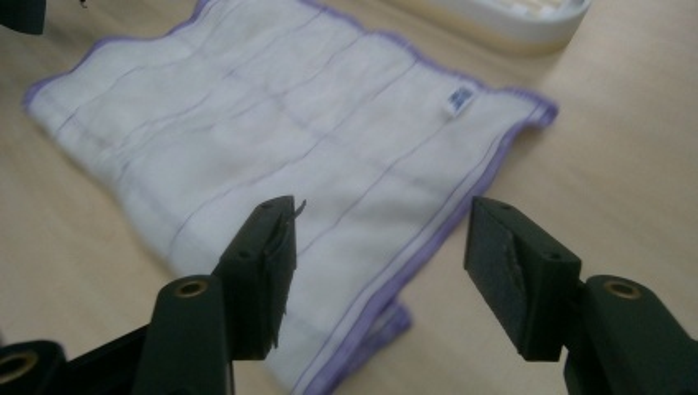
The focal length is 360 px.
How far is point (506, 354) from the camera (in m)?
0.150
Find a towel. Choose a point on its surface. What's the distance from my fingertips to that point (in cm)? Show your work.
Where the fingertips would meet: at (376, 218), depth ≈ 11.2 cm
Towel: at (277, 102), depth ≈ 22.5 cm
Forward = object depth - fingertip depth = 22.5 - 11.2 = 11.3 cm
Right of the fingertips ≈ -5.3 cm
Down from the fingertips ≈ -6.6 cm
Distance = √(forward² + right² + down²) = √(11.3² + (-5.3)² + (-6.6)²) = 14.1 cm
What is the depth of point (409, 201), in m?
0.186
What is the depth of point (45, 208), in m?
0.202
